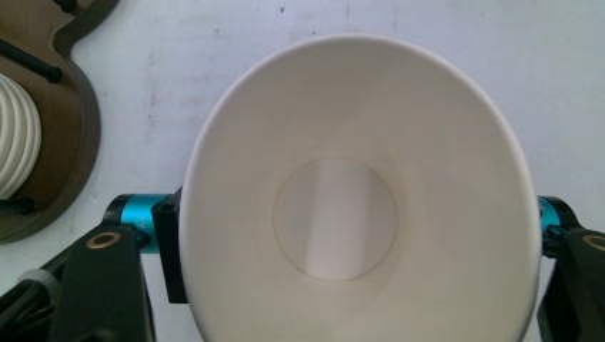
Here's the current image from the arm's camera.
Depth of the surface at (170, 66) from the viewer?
roughly 6.3 in
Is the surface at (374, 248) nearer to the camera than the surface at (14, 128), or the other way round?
the surface at (374, 248)
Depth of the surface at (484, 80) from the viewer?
roughly 5.6 in
